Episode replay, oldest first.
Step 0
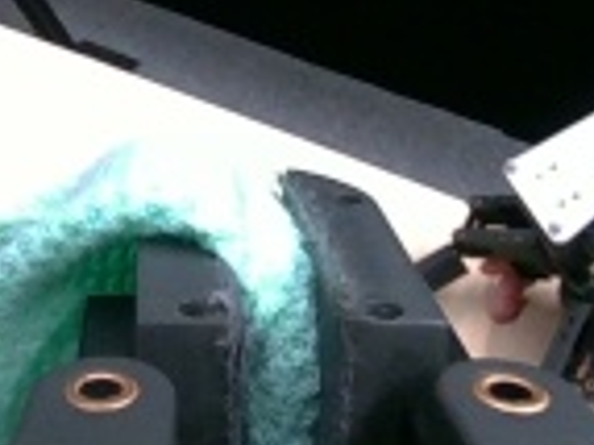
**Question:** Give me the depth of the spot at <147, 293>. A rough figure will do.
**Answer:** Looks like 0.08 meters.

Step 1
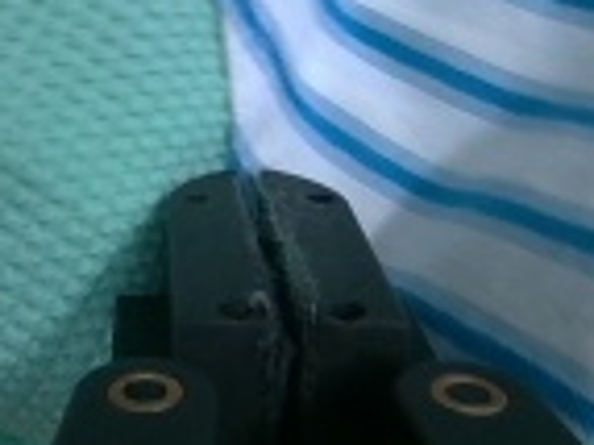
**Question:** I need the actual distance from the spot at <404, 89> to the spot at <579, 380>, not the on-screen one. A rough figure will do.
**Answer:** Roughly 0.03 meters in a straight line.

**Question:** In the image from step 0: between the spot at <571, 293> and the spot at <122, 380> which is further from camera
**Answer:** My answer is the spot at <571, 293>.

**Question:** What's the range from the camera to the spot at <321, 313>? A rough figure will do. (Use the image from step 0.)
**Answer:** It's roughly 0.09 meters from the lens.

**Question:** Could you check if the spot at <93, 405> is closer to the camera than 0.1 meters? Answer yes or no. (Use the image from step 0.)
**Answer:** Yes.

